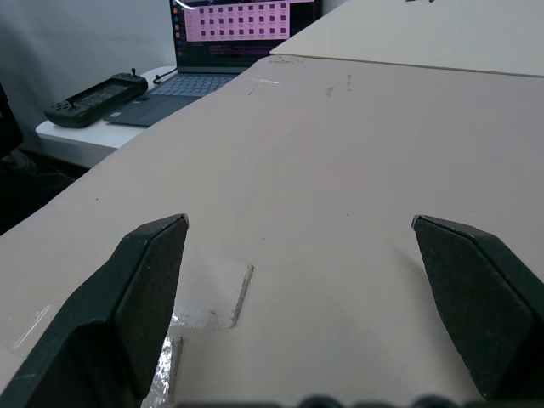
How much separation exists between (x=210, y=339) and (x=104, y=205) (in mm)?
101

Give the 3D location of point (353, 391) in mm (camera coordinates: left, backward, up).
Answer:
(-22, -91, -51)

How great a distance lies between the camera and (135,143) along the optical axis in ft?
0.731

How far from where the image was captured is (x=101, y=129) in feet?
2.005

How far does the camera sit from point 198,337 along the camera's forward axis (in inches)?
4.29

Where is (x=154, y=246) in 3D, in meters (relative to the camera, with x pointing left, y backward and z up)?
(0.027, -0.075, -0.009)

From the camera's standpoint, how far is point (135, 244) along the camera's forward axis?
74 mm

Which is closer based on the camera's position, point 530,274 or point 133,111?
point 530,274

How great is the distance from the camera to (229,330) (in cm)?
11.0

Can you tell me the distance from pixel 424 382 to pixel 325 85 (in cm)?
24.1

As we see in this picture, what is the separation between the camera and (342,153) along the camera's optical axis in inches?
7.47

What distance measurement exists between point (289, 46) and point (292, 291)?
33.7 cm

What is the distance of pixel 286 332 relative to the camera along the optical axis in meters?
0.108

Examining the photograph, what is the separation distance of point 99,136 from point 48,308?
1.782 feet

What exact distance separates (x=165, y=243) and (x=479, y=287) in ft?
0.237

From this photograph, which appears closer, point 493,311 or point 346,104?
point 493,311

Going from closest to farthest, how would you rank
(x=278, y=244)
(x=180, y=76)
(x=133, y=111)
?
1. (x=278, y=244)
2. (x=133, y=111)
3. (x=180, y=76)

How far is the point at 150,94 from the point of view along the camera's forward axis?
72.2 cm

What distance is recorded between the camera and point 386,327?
0.105 meters

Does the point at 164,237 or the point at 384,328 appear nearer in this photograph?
the point at 164,237

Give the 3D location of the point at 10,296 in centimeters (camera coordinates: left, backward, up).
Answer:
(10.0, -12.6, -3.5)

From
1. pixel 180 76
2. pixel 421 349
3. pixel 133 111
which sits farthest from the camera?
pixel 180 76
